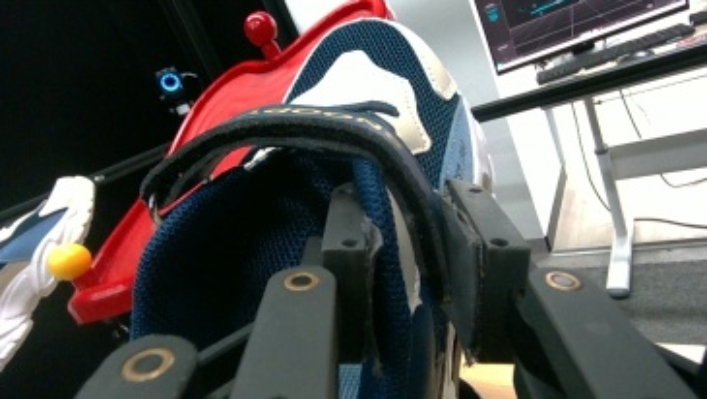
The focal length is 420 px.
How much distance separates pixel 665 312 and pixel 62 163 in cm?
181.3

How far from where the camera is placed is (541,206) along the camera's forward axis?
70.96 inches

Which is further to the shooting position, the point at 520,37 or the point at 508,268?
the point at 520,37

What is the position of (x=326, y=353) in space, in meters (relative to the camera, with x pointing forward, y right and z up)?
(0.055, -0.003, -0.020)

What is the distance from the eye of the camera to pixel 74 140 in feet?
3.95

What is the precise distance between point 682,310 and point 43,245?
1.56m

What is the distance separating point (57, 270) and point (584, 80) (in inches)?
39.32

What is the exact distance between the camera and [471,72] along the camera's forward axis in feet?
5.23

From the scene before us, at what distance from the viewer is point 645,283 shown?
1.39 m

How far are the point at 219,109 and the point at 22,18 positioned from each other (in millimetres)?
1086

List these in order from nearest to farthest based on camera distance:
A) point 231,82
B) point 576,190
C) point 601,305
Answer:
point 601,305
point 231,82
point 576,190

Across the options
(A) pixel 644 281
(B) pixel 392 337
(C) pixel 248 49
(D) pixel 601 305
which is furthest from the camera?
(C) pixel 248 49

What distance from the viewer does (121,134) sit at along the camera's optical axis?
51.39 inches

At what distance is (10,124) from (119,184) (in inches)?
11.30

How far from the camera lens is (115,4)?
4.410 feet

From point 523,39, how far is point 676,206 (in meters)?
0.97

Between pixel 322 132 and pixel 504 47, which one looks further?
pixel 504 47

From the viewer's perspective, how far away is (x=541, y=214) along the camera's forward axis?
177.6 cm

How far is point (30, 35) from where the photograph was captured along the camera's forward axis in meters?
1.16

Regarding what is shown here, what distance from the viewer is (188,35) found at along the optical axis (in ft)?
4.77

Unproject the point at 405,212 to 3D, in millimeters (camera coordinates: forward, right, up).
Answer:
(91, 11, -3)

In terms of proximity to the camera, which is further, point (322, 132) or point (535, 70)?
point (535, 70)

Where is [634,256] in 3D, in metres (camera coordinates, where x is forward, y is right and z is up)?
(1.527, 1.050, -0.214)
